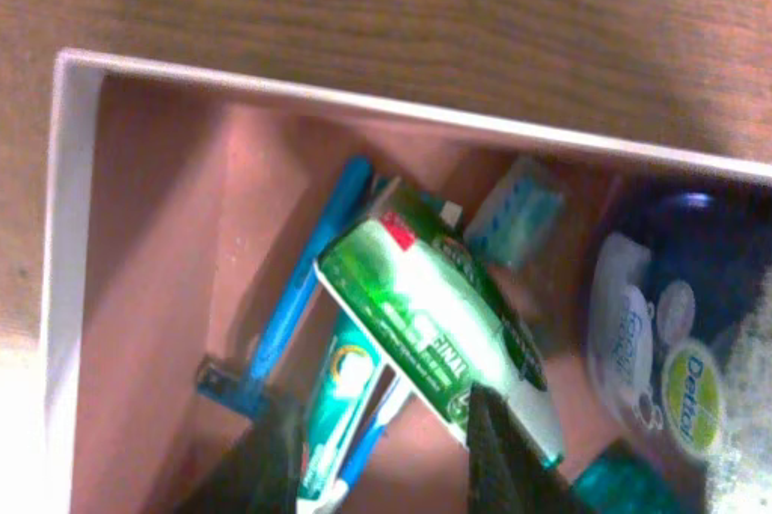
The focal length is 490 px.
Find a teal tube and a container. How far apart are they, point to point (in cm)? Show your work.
Teal tube: pixel (352, 370), depth ≈ 18.4 cm
Container: pixel (196, 152), depth ≈ 16.8 cm
Gap across the image ≈ 9.5 cm
Depth gap = 18.4 − 16.8 = 1.6 cm
Straight-line distance = √(gap across the image² + depth gap²) = √(9.5² + 1.6²) = 9.6 cm
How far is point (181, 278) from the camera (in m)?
0.171
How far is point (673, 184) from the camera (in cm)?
13.9
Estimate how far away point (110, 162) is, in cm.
12.0
